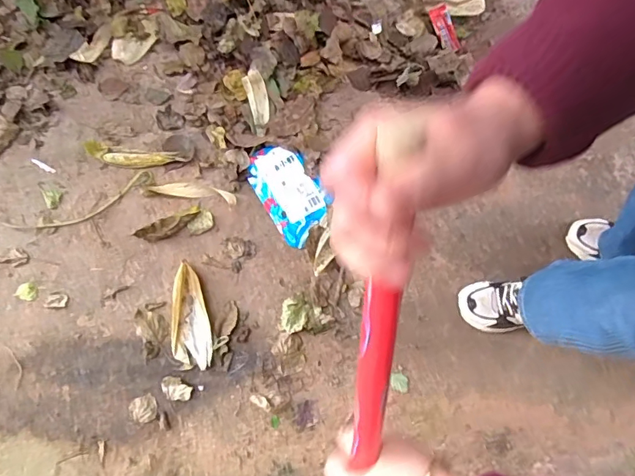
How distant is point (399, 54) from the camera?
1059mm

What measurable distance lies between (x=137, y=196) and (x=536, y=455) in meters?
0.976

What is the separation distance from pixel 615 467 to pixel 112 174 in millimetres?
1215

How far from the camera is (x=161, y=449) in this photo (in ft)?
2.912

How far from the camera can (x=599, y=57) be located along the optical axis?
26.5 centimetres

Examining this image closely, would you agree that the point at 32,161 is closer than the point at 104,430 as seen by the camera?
No

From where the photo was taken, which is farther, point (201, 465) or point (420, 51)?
point (420, 51)

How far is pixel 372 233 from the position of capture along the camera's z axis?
22.2cm

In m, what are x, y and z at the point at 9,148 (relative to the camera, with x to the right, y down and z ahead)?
(-0.669, -0.195, 1.017)

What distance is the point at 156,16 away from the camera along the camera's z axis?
104.8 centimetres

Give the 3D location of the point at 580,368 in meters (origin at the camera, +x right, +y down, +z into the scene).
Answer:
(0.558, 0.276, 0.992)

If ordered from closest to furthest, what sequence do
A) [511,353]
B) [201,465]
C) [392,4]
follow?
[201,465]
[511,353]
[392,4]

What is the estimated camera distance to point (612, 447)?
967mm

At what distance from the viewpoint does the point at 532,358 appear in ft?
3.231

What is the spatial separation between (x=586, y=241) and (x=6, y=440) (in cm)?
123.6

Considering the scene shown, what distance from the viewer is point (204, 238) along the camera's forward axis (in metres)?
0.980

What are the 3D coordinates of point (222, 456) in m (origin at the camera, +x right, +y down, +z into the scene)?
(-0.181, 0.415, 0.890)

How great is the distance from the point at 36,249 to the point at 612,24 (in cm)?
103.9

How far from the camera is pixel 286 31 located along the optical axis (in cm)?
102.0

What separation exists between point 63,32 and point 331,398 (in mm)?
975

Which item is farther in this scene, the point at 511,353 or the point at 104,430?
the point at 511,353

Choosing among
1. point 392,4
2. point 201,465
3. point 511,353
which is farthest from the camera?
point 392,4

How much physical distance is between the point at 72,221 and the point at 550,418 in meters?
1.079
